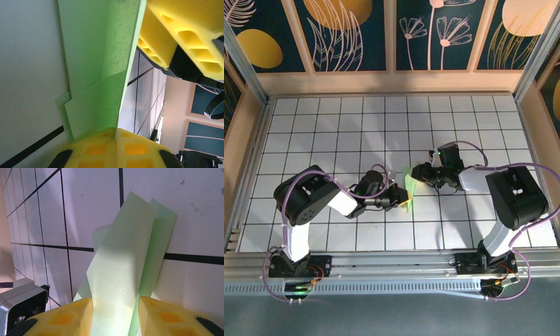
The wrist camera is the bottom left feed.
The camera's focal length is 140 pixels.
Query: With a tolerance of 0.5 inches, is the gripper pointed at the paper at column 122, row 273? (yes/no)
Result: No
